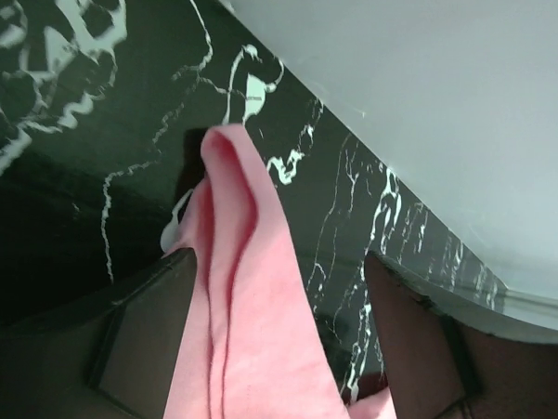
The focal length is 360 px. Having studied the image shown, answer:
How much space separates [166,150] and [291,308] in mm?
101

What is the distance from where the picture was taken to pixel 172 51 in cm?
14.1

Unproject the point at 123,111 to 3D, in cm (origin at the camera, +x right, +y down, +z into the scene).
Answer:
(-5.5, -3.5, 12.9)

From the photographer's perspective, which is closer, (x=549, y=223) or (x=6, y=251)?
(x=6, y=251)

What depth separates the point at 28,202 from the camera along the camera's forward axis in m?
0.111

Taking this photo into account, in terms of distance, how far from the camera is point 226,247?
0.159m

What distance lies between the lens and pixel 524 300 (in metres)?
0.731

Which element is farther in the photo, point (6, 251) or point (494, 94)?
point (494, 94)

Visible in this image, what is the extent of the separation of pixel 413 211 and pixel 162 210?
9.81 inches

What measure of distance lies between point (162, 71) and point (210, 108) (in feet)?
0.082

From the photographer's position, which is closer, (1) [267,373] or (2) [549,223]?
(1) [267,373]

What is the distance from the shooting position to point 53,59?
11.2cm

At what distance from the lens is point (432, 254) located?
1.226 ft

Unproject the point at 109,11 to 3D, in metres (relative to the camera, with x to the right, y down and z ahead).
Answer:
(-0.057, -0.067, 0.123)

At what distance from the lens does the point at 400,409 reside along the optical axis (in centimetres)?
10.4

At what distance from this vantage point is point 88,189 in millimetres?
123

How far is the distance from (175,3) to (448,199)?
268 mm

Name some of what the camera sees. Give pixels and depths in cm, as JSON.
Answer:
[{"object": "pink sleeve", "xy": [255, 314], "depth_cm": 17.1}]
